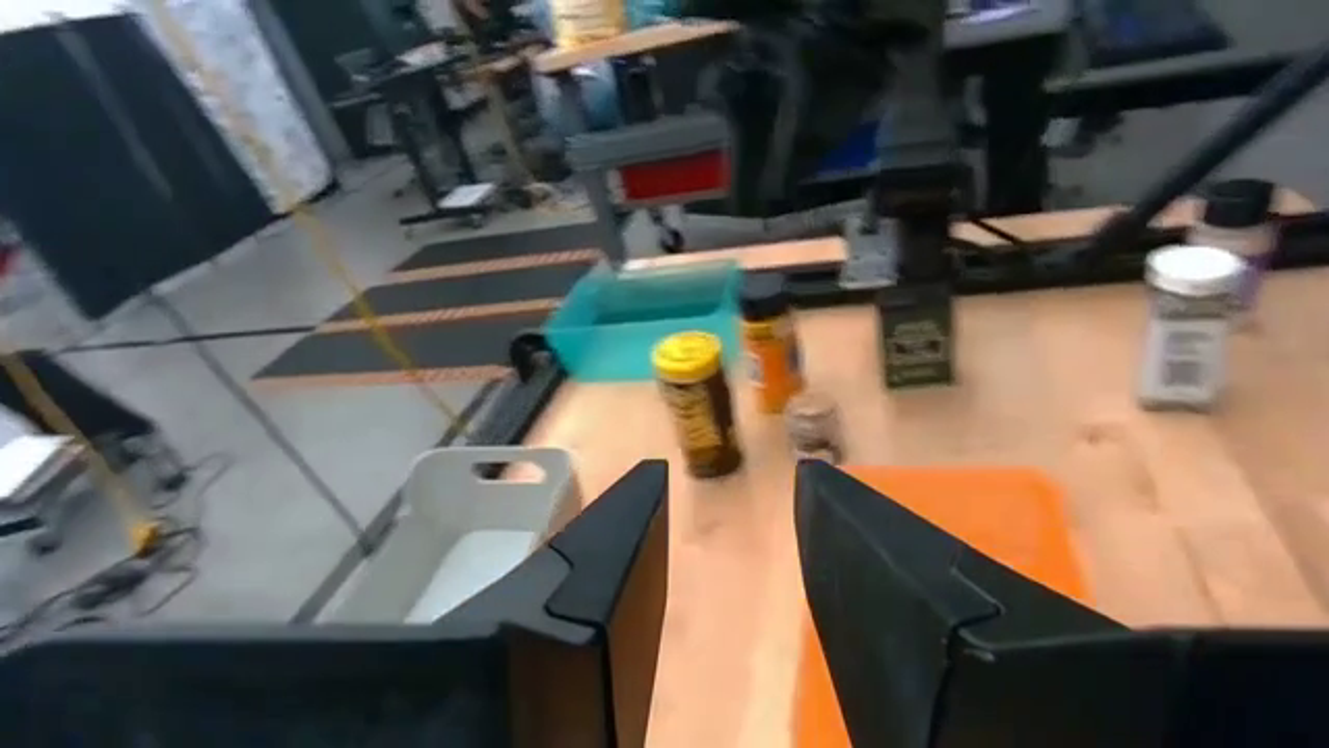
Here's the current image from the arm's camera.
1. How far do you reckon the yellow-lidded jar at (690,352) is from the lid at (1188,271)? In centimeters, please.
roughly 32.5 centimeters
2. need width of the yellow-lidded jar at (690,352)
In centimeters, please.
My estimate is 4.2 centimeters.
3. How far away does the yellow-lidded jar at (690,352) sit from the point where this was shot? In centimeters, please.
Around 47.8 centimeters.
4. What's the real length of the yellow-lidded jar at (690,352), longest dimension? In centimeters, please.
It comes to about 11.4 centimeters.
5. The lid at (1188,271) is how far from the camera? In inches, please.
Looks like 16.7 inches.
